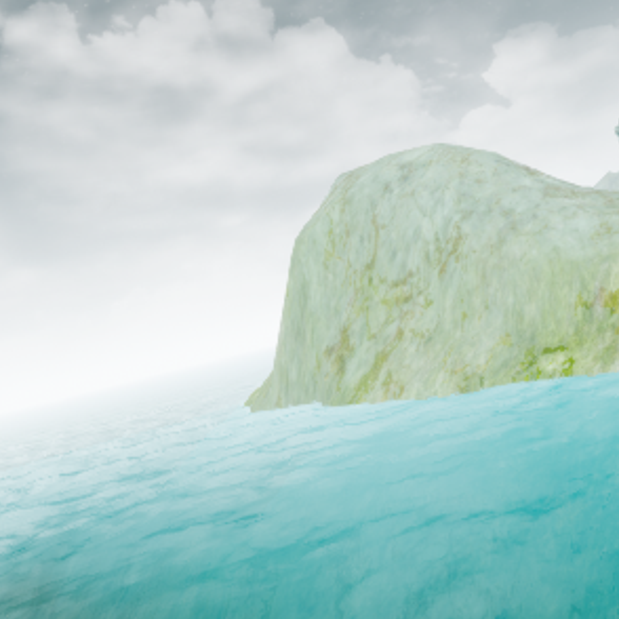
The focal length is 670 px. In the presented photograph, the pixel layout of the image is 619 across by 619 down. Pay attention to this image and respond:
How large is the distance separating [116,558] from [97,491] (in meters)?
11.6

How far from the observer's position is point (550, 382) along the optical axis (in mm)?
14859

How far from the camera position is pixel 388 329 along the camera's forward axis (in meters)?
21.1

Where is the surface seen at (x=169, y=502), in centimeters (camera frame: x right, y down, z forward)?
(-465, 676, 2611)

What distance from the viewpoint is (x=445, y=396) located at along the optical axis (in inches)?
673

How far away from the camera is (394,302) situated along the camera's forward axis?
70.7ft

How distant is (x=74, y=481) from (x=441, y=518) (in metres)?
31.3

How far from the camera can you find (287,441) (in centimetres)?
2473

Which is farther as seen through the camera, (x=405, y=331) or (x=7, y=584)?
(x=7, y=584)

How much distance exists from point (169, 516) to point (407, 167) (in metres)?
14.5

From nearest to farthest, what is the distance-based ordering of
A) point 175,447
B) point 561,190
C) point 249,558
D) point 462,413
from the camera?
1. point 462,413
2. point 249,558
3. point 561,190
4. point 175,447

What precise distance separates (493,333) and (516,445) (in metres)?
3.93

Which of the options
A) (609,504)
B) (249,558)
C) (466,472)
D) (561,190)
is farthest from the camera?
(561,190)

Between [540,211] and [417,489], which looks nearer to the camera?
[417,489]

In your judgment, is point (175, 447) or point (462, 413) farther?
point (175, 447)

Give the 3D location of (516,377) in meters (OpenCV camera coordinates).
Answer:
(5.04, 1.66, 15.77)

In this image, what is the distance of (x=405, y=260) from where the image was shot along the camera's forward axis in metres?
21.9

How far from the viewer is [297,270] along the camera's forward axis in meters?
25.9

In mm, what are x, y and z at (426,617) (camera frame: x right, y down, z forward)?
(2225, 5607, 12584)

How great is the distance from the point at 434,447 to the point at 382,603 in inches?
143

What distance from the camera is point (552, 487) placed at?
12.6m

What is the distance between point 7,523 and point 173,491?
11.5 metres

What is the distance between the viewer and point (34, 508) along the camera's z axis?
35.6 metres
